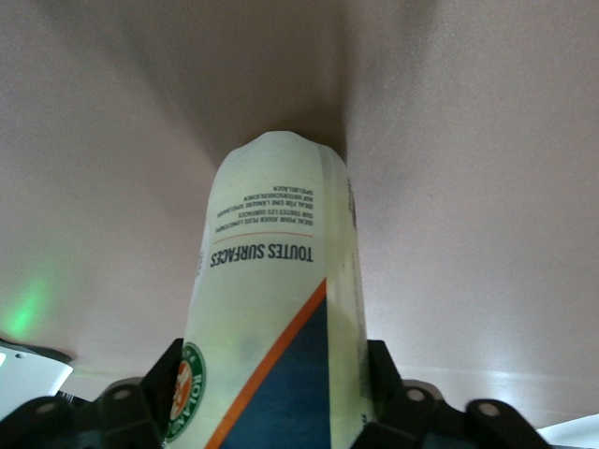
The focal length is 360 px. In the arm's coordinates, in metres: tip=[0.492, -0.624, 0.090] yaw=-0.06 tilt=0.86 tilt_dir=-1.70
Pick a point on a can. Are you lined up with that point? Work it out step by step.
Can: at (281, 309)
Where the gripper would land if lowered vertically: (296, 199)
Offset right in the image ~ 0.004 m
Offset up in the image ~ 0.059 m (measured in the arm's xy plane; from this camera angle, the point appears below the landing spot)
Image right, in the arm's axes = (cos(yaw), sin(yaw)) = (cos(-0.06), sin(-0.06)) = (0.998, -0.060)
Image up, in the arm's axes = (-sin(yaw), cos(yaw)) = (0.060, 0.998)
Move = offset right * image right + offset up * image up = 0.004 * (0.998, -0.060) + 0.059 * (0.060, 0.998) = (0.008, 0.059) m
Goal = tip + move = (0.492, -0.624) + (0.008, 0.059) = (0.500, -0.565) m
Length of the move = sqrt(0.008**2 + 0.059**2) = 0.060 m
Lined up (within 0.02 m)? 0.060 >= 0.02, so no
